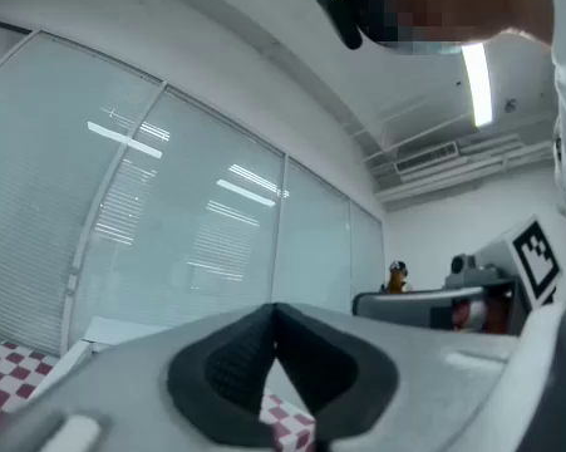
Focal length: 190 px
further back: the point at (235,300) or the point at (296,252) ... The point at (296,252)
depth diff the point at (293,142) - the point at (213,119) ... 1.9 feet
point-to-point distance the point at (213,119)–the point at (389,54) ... 6.6 feet
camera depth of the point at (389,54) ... 4.8 feet
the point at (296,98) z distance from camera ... 6.6 feet
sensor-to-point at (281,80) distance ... 6.2 feet
